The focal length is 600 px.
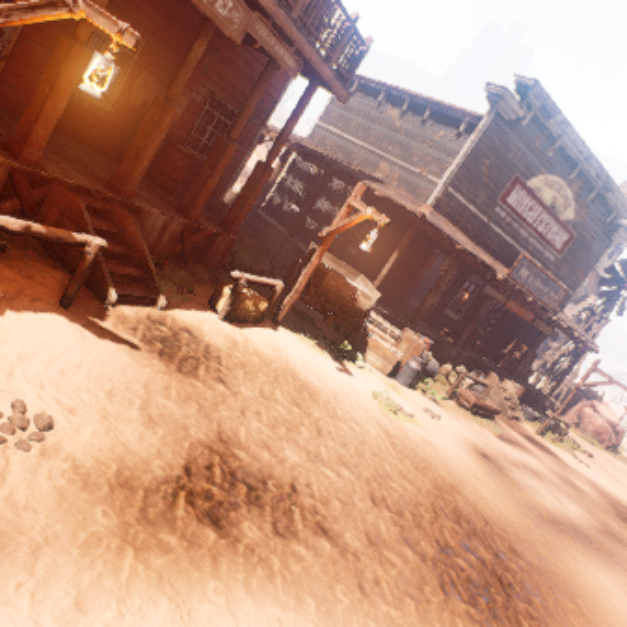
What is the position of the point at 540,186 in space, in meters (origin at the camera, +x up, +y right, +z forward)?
(4.29, 7.82, 20.72)

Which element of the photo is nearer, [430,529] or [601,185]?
[430,529]

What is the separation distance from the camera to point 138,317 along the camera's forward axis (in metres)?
8.38

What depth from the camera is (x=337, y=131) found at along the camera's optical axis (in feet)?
76.1

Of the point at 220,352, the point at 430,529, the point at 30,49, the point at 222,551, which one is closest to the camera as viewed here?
the point at 222,551

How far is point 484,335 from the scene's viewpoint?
23.2 m

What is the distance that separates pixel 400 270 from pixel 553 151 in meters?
6.56

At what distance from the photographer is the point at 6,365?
5359 millimetres

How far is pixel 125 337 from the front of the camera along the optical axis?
7478 millimetres

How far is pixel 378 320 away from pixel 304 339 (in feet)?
11.8

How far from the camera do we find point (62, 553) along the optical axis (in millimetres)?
3779

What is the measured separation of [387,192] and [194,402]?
39.0ft

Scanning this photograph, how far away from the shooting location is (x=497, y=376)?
2054cm

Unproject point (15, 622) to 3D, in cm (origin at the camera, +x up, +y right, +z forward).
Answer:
(-168, -161, 315)

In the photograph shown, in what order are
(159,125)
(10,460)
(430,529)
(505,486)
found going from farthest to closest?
(505,486), (159,125), (430,529), (10,460)

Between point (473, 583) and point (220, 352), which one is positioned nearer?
point (473, 583)

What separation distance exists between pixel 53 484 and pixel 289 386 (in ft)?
17.9

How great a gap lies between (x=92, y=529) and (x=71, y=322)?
3.41 meters

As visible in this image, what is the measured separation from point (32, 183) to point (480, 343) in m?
17.6

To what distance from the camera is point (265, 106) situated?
16.5 meters

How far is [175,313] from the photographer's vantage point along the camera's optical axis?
373 inches

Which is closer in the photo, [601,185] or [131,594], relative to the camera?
[131,594]

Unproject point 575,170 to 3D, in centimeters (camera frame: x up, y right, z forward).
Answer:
(494, 919, 2107)
